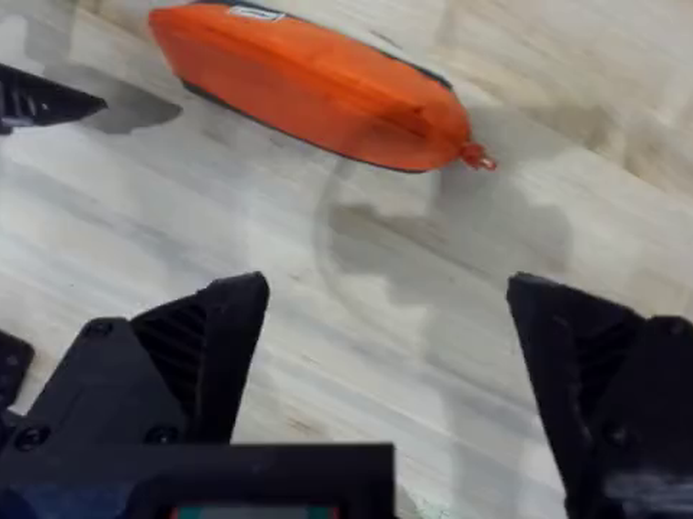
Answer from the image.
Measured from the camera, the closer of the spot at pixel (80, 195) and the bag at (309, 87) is the bag at (309, 87).
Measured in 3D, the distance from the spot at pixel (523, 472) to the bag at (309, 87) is 389 mm.
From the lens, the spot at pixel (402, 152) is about 376 mm away.
